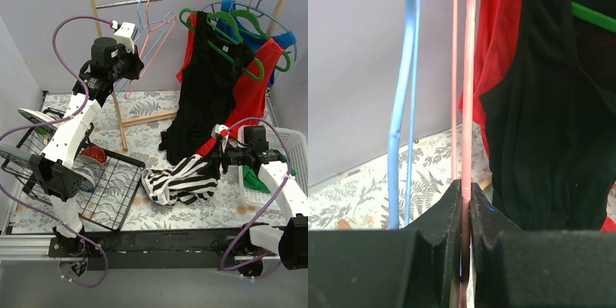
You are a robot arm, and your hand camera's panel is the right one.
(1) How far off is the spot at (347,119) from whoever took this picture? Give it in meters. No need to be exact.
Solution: 0.46 meters
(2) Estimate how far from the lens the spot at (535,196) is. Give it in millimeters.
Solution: 460 millimeters
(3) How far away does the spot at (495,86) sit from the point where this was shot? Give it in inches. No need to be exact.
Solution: 16 inches
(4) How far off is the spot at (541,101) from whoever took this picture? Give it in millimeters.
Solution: 376 millimeters
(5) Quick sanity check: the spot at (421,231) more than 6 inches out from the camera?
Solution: no
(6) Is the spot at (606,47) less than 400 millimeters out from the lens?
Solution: yes
